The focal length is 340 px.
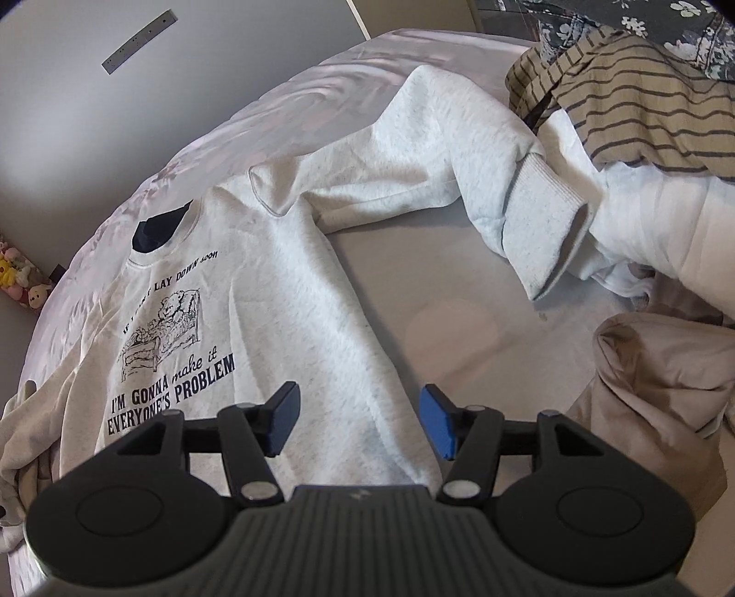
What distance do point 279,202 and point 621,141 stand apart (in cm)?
37.7

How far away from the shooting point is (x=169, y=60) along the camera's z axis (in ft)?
3.798

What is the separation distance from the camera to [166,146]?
1.455m

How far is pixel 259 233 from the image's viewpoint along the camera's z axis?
1.353 feet

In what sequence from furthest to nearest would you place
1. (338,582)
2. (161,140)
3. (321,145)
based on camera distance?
(161,140)
(321,145)
(338,582)

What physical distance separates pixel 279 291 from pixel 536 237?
248mm

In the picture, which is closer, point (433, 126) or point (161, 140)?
point (433, 126)

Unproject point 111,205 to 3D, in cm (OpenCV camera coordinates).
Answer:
(-142.8, -59.3, 150.6)

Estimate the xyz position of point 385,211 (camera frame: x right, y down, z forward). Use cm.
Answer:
(2.2, -9.1, 31.2)

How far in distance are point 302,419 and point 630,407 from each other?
0.749ft

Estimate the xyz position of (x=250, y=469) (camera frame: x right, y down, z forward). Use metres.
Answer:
(-0.023, 0.034, 0.064)

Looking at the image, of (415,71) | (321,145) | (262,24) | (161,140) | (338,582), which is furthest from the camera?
(161,140)

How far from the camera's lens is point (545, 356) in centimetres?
20.8

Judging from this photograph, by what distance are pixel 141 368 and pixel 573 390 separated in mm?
461

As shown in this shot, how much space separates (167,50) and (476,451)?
1.938 metres

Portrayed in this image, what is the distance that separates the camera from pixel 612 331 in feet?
0.546

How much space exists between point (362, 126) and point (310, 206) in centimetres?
21.5

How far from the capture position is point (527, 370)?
20.8cm

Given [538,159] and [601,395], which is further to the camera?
[538,159]

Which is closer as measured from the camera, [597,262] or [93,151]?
[597,262]

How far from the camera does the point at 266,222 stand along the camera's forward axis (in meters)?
0.406

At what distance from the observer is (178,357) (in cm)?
35.8

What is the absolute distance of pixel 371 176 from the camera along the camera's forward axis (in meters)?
0.386
